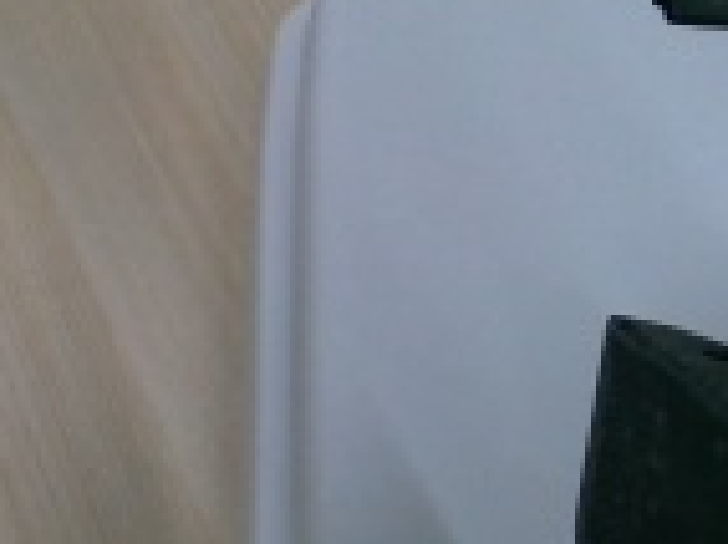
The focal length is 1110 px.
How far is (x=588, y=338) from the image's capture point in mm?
147

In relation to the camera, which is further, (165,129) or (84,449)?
(165,129)

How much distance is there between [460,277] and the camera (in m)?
0.15

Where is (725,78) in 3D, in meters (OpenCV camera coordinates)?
(0.050, -0.027, 0.169)

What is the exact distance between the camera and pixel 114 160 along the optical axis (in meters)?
0.18

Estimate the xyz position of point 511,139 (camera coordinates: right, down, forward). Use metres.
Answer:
(0.019, -0.018, 0.160)

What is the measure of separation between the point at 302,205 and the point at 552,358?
3.8 cm

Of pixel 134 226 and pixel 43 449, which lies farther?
pixel 134 226

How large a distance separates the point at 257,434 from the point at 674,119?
73mm

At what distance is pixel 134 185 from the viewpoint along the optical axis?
0.18 meters

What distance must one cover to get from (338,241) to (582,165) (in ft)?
0.12

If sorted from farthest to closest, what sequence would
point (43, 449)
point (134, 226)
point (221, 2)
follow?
point (221, 2) → point (134, 226) → point (43, 449)

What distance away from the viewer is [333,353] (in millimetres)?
141

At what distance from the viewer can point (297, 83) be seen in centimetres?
16.9

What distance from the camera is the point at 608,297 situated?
150mm

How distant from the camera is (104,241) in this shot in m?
0.17

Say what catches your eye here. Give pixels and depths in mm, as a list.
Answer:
- lid (603,205): 156 mm

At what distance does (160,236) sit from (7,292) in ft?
0.09
